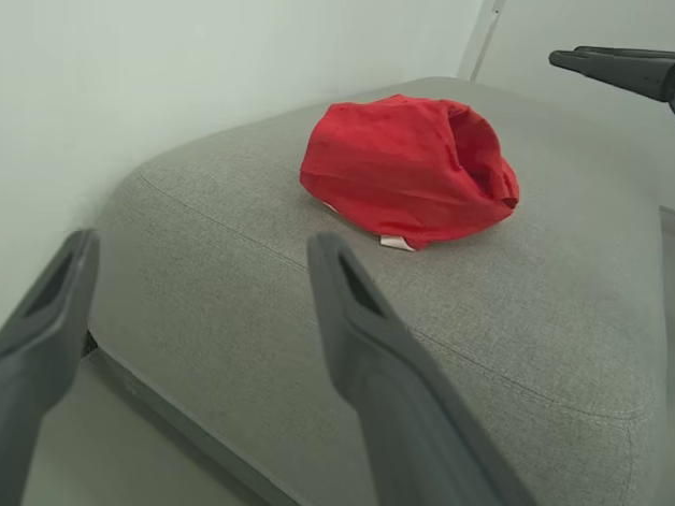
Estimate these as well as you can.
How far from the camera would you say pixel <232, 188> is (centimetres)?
52.6 cm
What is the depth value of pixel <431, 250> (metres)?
0.507 m
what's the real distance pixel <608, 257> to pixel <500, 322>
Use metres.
0.202 m
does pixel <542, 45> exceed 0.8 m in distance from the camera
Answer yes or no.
yes
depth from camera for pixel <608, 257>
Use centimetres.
59.9 cm
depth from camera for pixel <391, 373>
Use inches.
3.6 in
